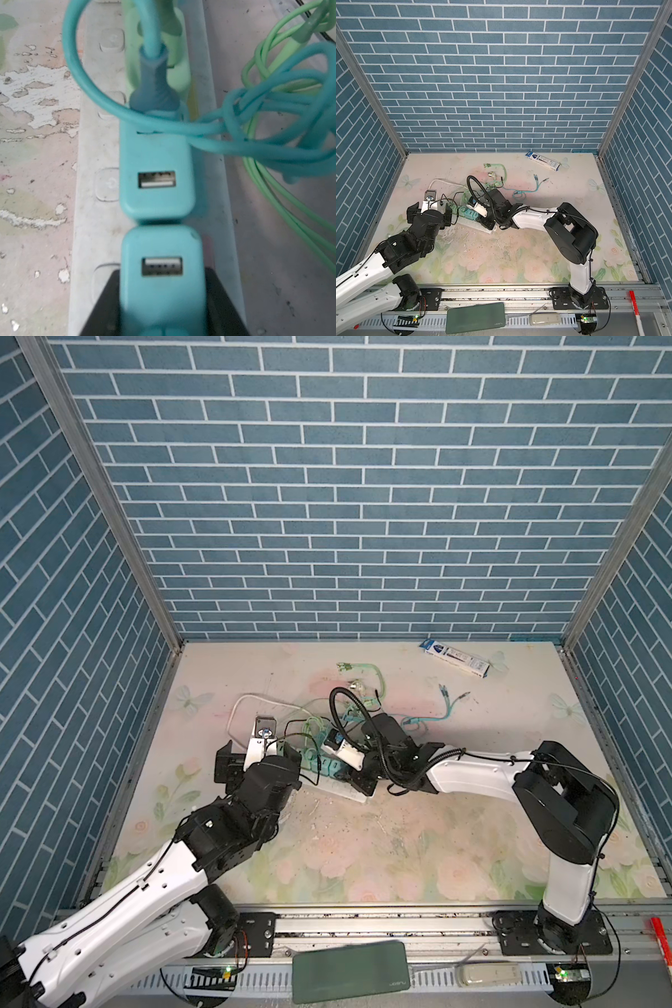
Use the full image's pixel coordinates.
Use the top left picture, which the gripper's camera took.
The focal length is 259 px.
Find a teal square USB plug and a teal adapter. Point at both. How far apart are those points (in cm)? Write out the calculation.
Teal square USB plug: at (161, 244), depth ~ 7.8 cm
Teal adapter: at (157, 181), depth ~ 8.4 cm
Offset in the image plane ~ 1.7 cm
Depth offset = 8.4 - 7.8 = 0.6 cm
Straight-line distance = sqrt(offset in the image plane**2 + depth offset**2) = sqrt(1.7**2 + 0.6**2) = 1.8 cm
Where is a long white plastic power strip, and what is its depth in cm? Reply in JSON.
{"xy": [92, 149], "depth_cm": 12.4}
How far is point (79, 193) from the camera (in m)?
0.115
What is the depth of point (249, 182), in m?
0.162
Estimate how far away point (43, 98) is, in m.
0.181
